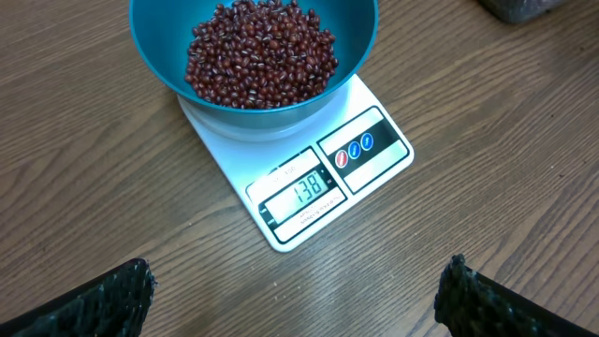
How wide is the display at (304, 191) where the fingers would close on it, in cm? Just the number.
2.0
Depth to the display at (304, 191), please. I need it in cm. Just the number.
25.4
Report the point-to-point distance between the display at (304, 191) and the scale at (302, 168). I need it in cm. Just the number.
1.9
What distance separates the scale at (302, 168) from the camera, in cm? Just the number.
25.7
